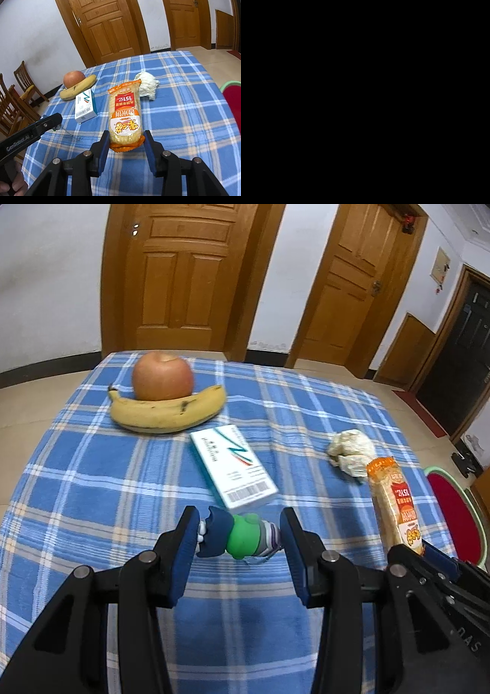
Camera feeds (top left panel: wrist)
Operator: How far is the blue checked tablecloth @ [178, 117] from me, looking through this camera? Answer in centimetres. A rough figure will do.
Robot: 17
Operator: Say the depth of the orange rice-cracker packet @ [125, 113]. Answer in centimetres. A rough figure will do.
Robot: 12
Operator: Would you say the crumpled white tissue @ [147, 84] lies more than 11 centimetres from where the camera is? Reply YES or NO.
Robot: YES
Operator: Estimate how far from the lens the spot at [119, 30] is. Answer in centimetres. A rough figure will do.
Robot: 143
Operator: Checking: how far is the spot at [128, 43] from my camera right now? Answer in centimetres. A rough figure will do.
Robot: 158
